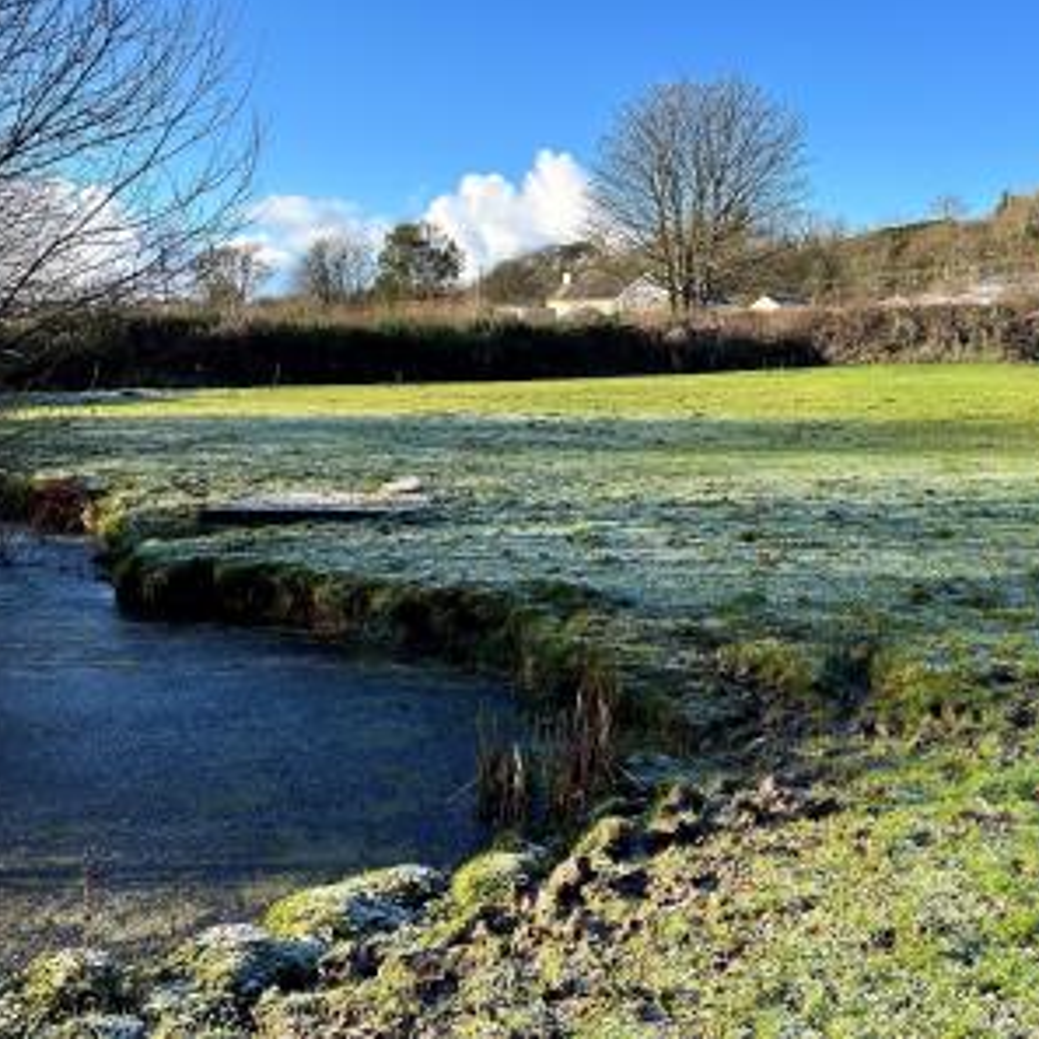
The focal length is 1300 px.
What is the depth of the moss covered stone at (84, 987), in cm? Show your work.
Edges: (21, 988), (128, 976)
Actual size: about 35.3 cm
Size in pixels = sqrt((128 - 21)^2 + (988 - 976)^2) = 108 px
Distance from the camera = focal length * actual size / size in pixels = 1300 * 35.3 / 108 = 424.9 cm
